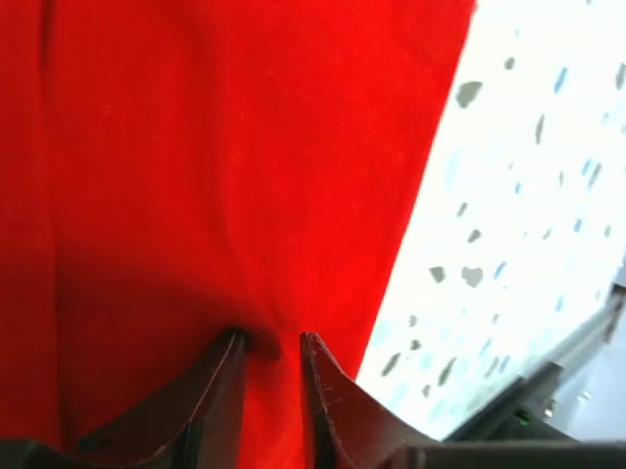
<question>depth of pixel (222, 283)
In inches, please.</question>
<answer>approximately 5.3 in</answer>
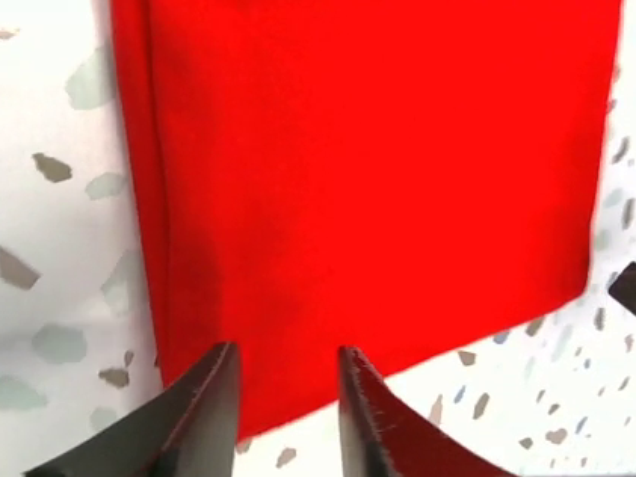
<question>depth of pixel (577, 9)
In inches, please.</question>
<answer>approximately 10.4 in</answer>
